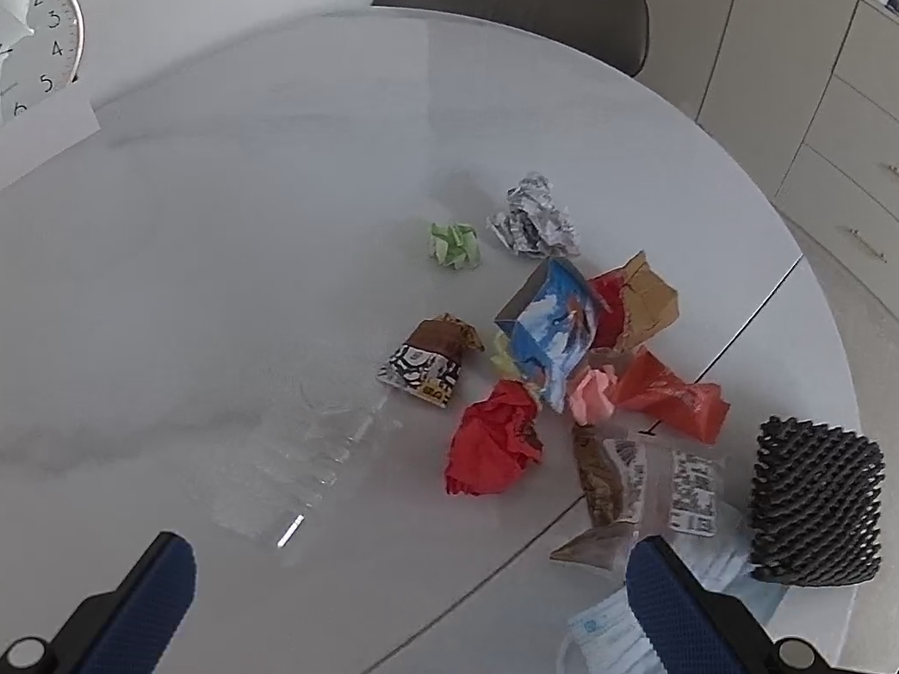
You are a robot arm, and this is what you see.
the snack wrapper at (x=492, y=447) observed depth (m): 0.28
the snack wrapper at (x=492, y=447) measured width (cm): 5
